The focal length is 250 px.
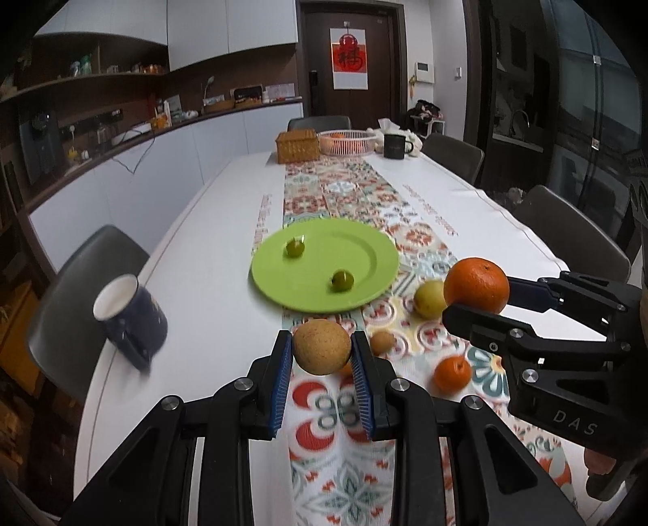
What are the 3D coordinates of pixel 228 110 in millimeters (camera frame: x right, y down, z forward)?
(-726, -1286, 1532)

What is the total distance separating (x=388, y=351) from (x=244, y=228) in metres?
0.374

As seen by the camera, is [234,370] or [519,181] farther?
[519,181]

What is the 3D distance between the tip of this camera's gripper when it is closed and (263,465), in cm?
15.2

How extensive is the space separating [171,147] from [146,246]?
0.702 m

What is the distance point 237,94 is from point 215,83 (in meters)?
0.265

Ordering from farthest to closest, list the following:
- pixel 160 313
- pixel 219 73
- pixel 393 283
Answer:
pixel 219 73
pixel 393 283
pixel 160 313

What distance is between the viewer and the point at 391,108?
1.977 m

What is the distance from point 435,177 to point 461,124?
4.651 ft

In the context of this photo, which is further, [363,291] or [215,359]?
[363,291]

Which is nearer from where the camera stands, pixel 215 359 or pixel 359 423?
pixel 359 423

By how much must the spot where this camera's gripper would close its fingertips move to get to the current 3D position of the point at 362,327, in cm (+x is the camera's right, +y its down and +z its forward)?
(4.9, 2.8, 15.7)

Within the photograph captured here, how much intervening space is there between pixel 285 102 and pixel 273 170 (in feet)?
3.967

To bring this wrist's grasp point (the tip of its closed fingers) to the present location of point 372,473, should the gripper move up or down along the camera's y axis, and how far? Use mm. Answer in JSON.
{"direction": "down", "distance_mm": 138}

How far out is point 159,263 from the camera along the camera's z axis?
16.54 inches

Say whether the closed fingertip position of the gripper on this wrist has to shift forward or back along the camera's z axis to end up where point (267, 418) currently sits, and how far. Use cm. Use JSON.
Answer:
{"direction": "back", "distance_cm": 6.3}

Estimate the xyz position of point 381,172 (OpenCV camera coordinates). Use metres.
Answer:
(0.188, -0.320, 0.719)

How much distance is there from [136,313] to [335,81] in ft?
7.933

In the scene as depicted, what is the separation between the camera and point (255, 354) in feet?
0.878

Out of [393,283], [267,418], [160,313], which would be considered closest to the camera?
[267,418]

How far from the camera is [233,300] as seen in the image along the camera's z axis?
1.098 feet

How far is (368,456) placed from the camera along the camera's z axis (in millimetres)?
176

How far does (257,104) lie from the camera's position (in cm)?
154.0

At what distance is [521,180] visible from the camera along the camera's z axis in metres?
1.687

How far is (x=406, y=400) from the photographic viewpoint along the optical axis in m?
0.069

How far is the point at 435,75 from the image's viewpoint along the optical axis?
5.114 feet

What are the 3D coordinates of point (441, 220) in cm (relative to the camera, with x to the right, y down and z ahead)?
(25.6, -11.7, 47.9)
